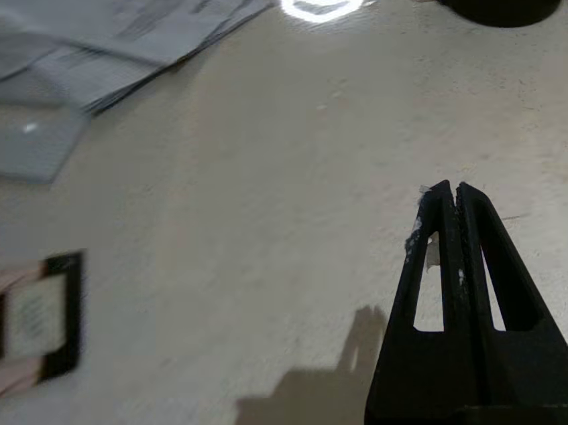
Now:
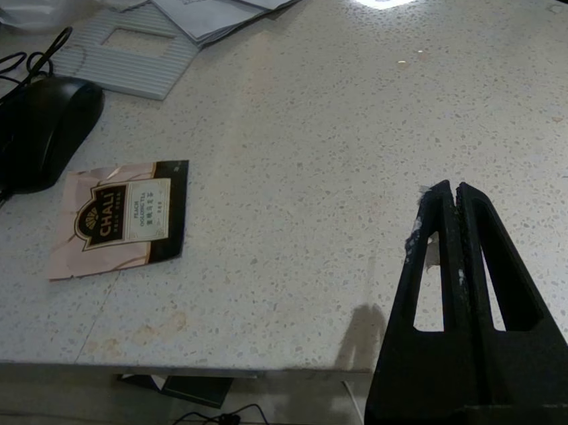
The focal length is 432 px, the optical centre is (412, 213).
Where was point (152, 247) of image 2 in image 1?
[45, 361]
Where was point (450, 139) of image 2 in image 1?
[373, 192]
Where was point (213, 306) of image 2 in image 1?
[121, 423]
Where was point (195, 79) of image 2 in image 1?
[88, 153]
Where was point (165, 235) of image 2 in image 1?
[60, 343]
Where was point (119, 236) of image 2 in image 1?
[0, 355]
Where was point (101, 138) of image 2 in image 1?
out of view
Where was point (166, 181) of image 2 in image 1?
[57, 280]
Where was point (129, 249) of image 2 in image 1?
[14, 369]
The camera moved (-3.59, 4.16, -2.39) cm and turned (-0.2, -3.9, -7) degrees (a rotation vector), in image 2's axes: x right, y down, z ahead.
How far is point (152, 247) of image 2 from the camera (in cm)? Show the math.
Match in image 1: (45, 361)
Lens distortion: small
With the camera's turn undone = (45, 361) rotated by (0.2, 3.9, 7) degrees = (79, 310)
Parallax in x = 79 - 152 = -73 px
Pixels from centre = 79 - 412 = -333 px
Depth = (focal length × move right - pixels from centre × move ahead) / parallax = (432 × (-3.59) - (-333) × (-2.39)) / (-73) = (-1550.88 - 795.87) / (-73) = -2346.75 / (-73) = 32.1 cm
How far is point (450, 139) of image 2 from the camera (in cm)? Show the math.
Match in image 1: (373, 192)
Lens distortion: small
With the camera's turn undone = (373, 192) rotated by (0.2, 3.9, 7) degrees = (405, 188)
Parallax in y = 188 - 139 = 49 px
Pixels from centre = 188 - 213 = -25 px
Depth = (focal length × move down - pixels from centre × move ahead) / parallax = (432 × 4.16 - (-25) × (-2.39)) / 49 = (1797.12 - 59.75) / 49 = 1737.37 / 49 = 35.5 cm
